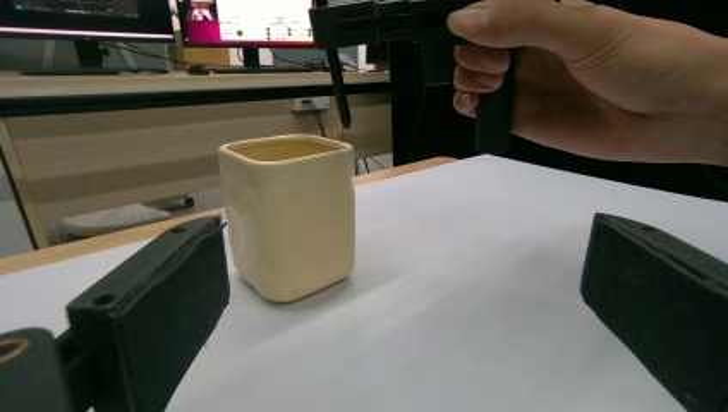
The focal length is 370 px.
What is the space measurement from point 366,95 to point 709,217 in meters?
1.47

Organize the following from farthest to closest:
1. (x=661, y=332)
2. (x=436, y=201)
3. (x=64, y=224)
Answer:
1. (x=64, y=224)
2. (x=436, y=201)
3. (x=661, y=332)

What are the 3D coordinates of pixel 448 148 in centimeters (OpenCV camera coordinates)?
(31.0, -21.2, 137.1)

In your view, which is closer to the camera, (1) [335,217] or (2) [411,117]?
(1) [335,217]

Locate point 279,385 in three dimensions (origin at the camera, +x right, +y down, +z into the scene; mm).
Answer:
(-48, 100, 207)

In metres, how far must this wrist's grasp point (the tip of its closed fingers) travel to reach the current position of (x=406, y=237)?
0.27

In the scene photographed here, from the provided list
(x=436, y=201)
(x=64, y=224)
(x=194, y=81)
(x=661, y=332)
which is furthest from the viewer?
(x=64, y=224)

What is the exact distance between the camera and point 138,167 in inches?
50.28

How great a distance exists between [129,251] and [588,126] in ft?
1.32

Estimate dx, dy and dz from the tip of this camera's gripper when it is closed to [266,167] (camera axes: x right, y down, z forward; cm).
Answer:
(-7.0, -3.1, 11.6)

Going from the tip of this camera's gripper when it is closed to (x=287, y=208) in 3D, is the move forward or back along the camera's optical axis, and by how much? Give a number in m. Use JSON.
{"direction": "forward", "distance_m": 0.129}

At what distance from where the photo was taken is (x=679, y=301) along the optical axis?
2.63 inches

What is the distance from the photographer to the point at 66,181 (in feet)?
3.81

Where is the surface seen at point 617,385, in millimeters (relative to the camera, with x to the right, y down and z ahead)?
(141, 100, 207)

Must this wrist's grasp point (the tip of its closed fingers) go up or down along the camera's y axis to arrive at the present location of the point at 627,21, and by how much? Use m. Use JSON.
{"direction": "up", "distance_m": 0.095}

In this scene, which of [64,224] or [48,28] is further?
[64,224]

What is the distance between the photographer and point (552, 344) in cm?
23.7

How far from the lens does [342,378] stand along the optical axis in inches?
8.33

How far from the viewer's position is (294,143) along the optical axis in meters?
0.32

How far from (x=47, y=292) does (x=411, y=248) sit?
0.30 m

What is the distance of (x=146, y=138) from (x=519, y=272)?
1.32 metres

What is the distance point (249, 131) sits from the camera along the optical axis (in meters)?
1.47

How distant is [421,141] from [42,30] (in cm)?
142.3

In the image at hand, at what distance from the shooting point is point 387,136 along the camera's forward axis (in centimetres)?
189.8

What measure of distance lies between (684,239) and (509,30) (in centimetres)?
34.2

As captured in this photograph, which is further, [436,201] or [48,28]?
[48,28]

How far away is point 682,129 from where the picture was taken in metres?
0.19
